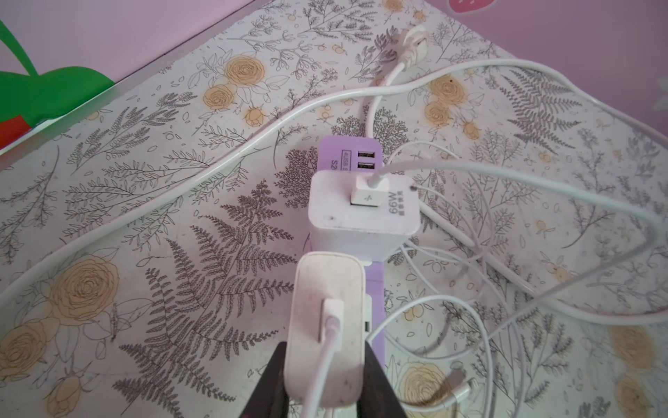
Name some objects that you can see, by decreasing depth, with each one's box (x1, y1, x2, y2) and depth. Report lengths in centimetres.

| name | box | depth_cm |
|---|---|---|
| white power plug | [399, 25, 429, 71] | 23.8 |
| white cable | [365, 62, 405, 138] | 23.2 |
| white power plug | [350, 173, 390, 207] | 10.3 |

